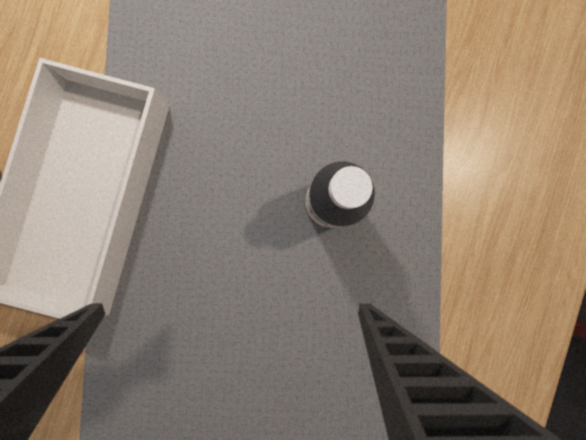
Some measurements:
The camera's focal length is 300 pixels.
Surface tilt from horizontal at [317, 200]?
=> about 59°
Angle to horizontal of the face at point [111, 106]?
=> about 0°
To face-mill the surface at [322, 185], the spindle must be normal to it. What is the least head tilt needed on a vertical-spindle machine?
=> about 58°
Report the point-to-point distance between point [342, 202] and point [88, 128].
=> about 30.3 centimetres
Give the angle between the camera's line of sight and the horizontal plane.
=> about 87°
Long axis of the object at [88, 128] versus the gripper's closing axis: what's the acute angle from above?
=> about 76°
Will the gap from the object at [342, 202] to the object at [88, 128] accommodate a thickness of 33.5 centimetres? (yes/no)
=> no
